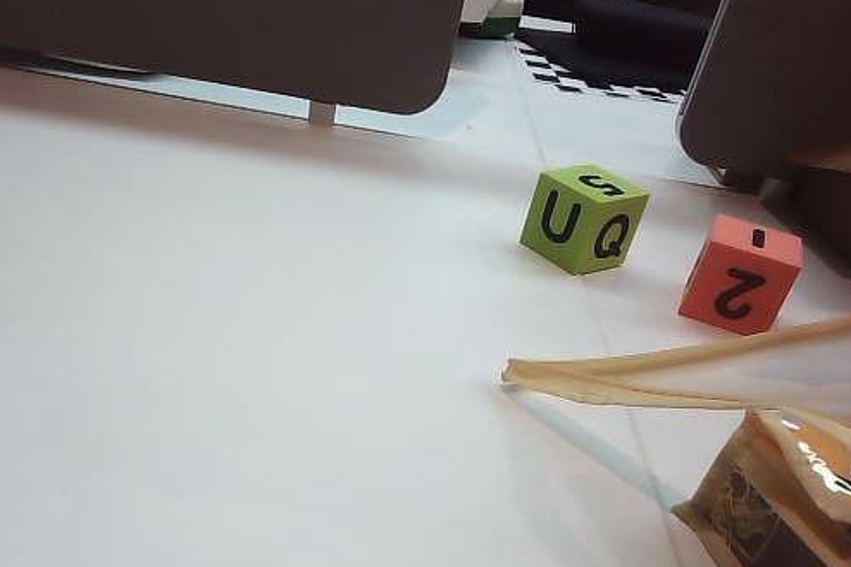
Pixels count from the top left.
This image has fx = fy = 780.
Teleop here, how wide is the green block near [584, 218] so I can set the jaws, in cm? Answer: 7.1 centimetres
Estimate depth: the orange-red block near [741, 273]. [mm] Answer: 461 millimetres
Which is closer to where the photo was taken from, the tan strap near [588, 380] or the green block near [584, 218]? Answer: the tan strap
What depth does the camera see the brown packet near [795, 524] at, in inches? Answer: 10.7 inches
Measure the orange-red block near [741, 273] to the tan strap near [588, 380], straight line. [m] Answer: 0.146 metres
